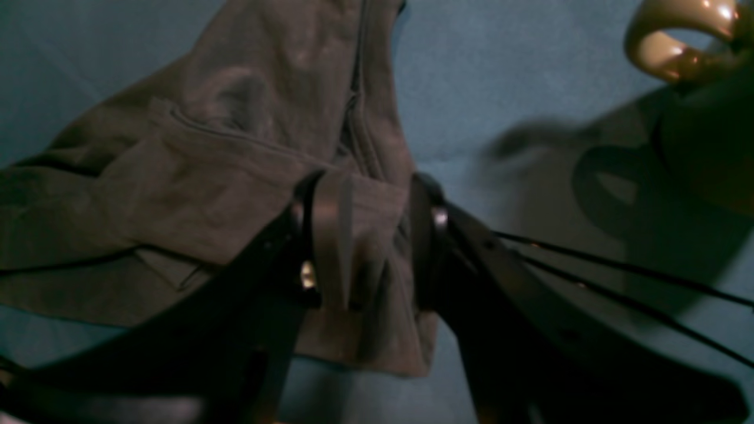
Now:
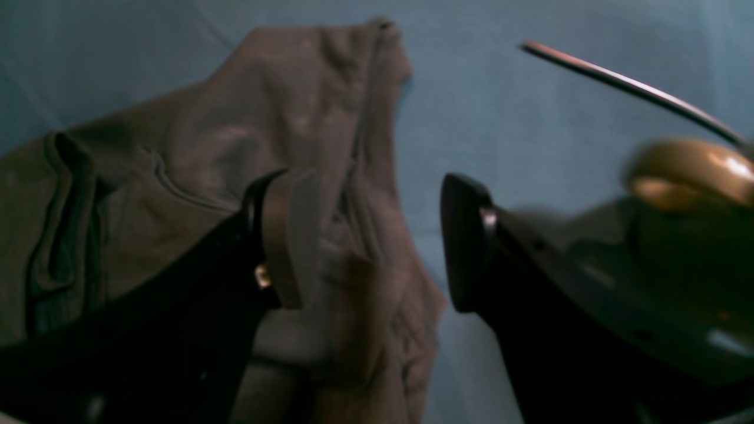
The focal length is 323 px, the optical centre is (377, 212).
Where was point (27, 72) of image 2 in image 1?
[69, 56]
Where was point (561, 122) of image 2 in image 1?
[567, 26]
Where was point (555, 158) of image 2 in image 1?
[562, 65]
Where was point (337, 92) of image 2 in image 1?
[332, 24]
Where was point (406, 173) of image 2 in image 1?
[407, 99]
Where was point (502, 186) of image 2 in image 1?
[507, 101]
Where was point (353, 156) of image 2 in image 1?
[353, 88]
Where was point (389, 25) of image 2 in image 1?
out of view
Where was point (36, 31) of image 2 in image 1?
[73, 18]
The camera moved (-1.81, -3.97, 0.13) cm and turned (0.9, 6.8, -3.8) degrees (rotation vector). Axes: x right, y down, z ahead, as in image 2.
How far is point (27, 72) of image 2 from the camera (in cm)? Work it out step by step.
In image 1: (69, 56)
Lens distortion: too large to triangulate
Depth ≈ 23.0 cm
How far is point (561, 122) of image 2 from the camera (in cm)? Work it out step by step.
In image 1: (567, 26)
Lens distortion: small
Without the rotation = (567, 26) rotated by (-0.9, -6.8, 3.8) degrees = (528, 55)
Disparity in y = 55 - 122 = -67 px
Pixels from centre = 55 - 212 = -157 px
Depth = (focal length × move down - pixels from centre × move ahead) / disparity = (323 × (-3.97) - (-157) × 0.13) / (-67) = (-1282.31 - (-20.41)) / (-67) = -1261.9 / (-67) = 18.8 cm
